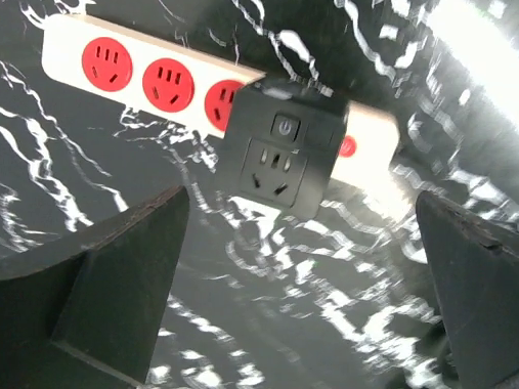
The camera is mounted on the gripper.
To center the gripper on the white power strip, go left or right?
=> left
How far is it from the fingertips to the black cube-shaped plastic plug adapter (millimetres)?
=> 58
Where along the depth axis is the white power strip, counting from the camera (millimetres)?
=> 265
